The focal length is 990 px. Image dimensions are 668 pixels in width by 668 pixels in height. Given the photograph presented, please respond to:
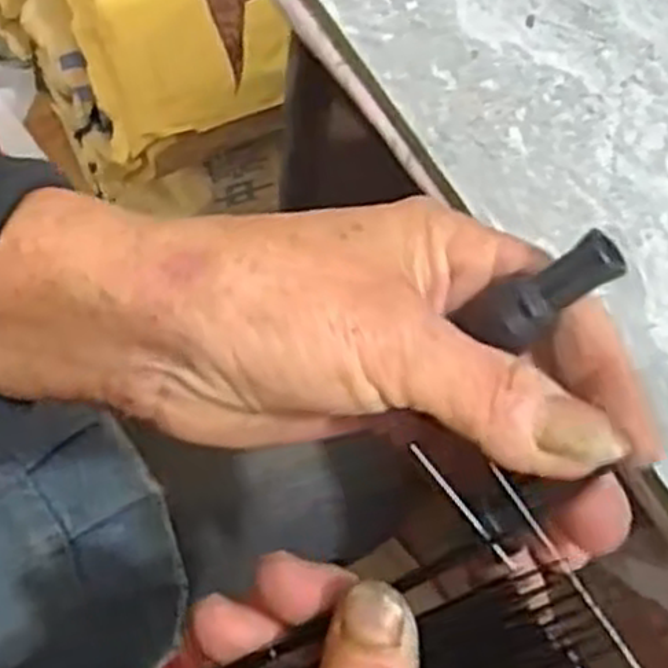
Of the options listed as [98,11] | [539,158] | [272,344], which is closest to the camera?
[272,344]

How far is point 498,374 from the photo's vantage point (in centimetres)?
23.8

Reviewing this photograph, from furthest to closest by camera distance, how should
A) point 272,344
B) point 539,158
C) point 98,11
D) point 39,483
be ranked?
1. point 98,11
2. point 39,483
3. point 539,158
4. point 272,344

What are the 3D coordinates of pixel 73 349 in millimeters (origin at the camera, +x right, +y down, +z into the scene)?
(-63, 3, 241)

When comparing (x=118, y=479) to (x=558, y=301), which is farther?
(x=118, y=479)

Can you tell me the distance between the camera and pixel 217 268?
0.226 meters

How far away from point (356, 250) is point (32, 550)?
27.5cm

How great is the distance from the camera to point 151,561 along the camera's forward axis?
1.522 feet

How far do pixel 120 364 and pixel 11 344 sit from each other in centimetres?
3.0

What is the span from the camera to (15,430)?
455mm

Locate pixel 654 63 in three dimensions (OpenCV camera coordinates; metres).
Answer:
(0.120, -0.101, 0.358)

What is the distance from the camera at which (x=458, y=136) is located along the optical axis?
34.2cm

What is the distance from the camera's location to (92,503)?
461mm

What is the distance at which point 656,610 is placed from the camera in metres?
1.095

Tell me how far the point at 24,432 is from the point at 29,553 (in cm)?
5.2

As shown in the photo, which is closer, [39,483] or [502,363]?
[502,363]

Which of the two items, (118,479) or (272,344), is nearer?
(272,344)

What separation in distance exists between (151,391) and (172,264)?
3.3 centimetres

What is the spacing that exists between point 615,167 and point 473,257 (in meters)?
0.118

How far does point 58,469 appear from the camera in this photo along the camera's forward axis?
0.462 m

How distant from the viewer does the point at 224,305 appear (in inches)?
8.81

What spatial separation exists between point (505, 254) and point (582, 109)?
123 millimetres

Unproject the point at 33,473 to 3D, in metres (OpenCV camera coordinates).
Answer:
(-0.135, 0.062, 0.457)
